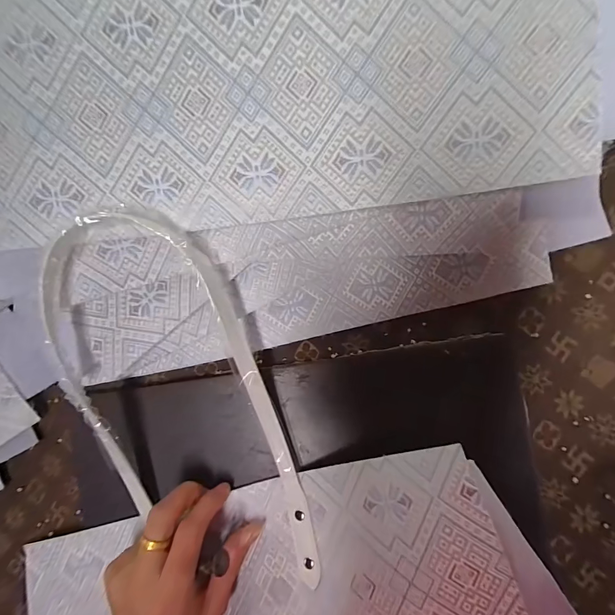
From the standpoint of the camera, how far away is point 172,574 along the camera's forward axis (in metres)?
0.245

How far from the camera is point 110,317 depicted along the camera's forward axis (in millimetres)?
272

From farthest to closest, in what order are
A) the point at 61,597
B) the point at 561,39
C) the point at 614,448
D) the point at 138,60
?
the point at 61,597 → the point at 614,448 → the point at 138,60 → the point at 561,39

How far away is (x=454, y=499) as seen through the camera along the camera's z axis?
0.765 feet

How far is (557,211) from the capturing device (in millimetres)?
268

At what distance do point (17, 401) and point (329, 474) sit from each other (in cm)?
28.7

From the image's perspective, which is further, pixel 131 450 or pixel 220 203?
pixel 131 450

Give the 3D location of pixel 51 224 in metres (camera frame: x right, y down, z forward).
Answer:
(-0.183, -0.059, 0.244)

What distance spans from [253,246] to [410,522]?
232 mm

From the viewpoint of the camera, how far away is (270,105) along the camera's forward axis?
0.230 meters

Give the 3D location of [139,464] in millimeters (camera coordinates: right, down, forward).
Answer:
(-150, 140, 305)

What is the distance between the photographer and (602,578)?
0.272m

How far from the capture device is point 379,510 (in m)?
0.254

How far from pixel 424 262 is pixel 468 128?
0.336 feet

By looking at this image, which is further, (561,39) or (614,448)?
(614,448)

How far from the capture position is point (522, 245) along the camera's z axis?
27.5 cm

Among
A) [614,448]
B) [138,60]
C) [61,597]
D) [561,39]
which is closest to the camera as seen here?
[561,39]

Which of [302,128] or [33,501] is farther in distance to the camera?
[33,501]

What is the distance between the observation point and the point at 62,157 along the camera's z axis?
0.242 m

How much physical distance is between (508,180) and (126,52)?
266mm

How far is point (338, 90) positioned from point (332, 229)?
9.2cm

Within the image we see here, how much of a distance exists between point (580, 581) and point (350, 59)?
1.410ft

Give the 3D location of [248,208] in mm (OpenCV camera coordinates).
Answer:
(-43, -71, 246)
